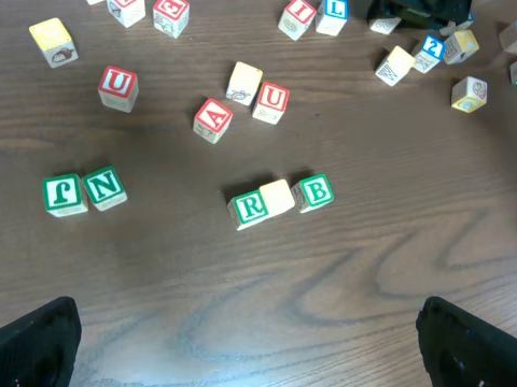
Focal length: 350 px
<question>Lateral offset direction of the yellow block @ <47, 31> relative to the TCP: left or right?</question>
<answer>left</answer>
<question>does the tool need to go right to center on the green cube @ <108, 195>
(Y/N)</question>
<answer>N</answer>
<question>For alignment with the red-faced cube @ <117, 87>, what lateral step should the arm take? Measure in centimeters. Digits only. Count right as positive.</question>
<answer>-12.6</answer>
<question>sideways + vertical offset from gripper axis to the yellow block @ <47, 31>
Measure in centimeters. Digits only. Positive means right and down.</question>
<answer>-19.5, -6.6</answer>
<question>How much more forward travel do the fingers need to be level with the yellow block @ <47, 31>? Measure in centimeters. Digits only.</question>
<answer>30.5</answer>
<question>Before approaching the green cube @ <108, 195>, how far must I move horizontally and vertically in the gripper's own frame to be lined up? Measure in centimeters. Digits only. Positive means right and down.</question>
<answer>-12.4, 6.7</answer>
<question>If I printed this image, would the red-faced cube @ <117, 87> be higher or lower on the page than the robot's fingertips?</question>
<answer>higher</answer>
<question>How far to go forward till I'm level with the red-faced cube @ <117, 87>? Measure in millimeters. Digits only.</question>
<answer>282</answer>
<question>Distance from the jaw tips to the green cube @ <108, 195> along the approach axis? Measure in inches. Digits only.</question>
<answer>8.3</answer>
